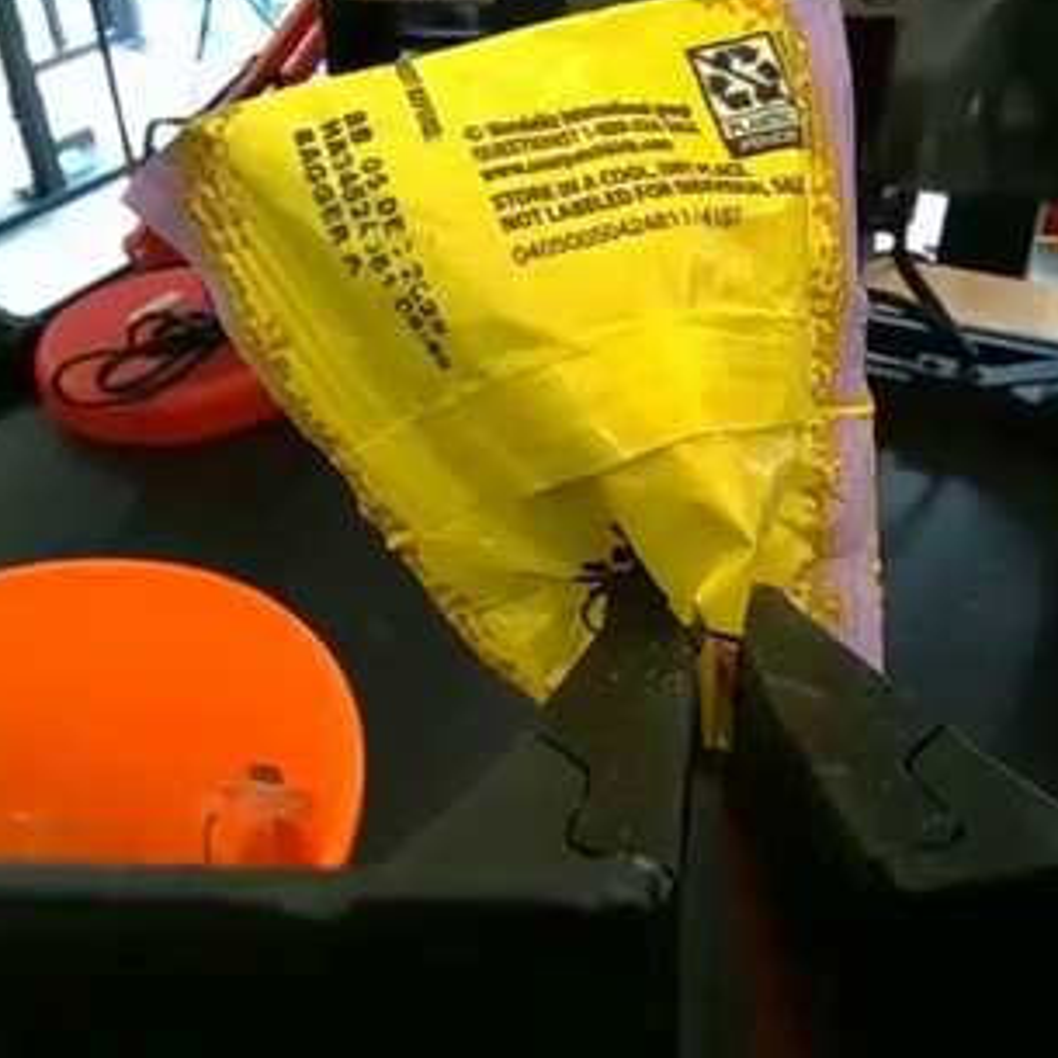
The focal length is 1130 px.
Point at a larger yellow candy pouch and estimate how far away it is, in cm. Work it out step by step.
Position in the image: (515, 230)
Opposite edges: (264, 374), (862, 318)
Span in pixels = √((862 - 264)² + (374 - 318)²) = 601 px
True span ≈ 6.0 cm
Depth = focal length × true span / span in pixels = 1130 × 6.0 / 601 = 11.3 cm
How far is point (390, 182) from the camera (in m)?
0.104
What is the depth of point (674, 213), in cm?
10.8
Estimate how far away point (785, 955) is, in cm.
6.7
